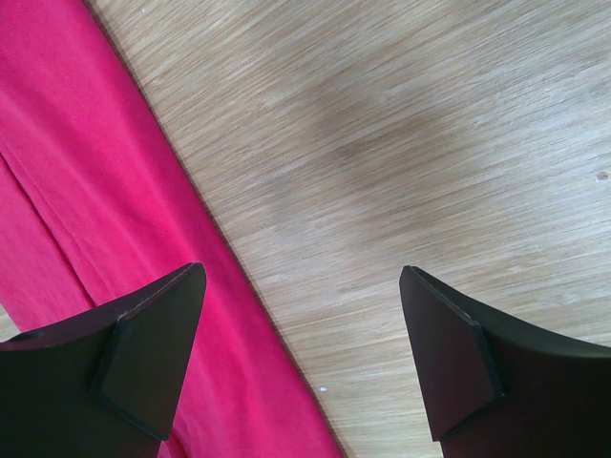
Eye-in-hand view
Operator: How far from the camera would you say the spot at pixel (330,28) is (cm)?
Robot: around 16.9cm
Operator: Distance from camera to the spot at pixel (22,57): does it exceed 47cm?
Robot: no
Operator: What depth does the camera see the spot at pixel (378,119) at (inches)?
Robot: around 6.9in
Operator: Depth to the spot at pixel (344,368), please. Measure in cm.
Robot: around 22.7cm
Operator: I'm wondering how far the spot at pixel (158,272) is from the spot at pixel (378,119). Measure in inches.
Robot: around 6.6in
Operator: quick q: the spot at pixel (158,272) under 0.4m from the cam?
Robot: yes
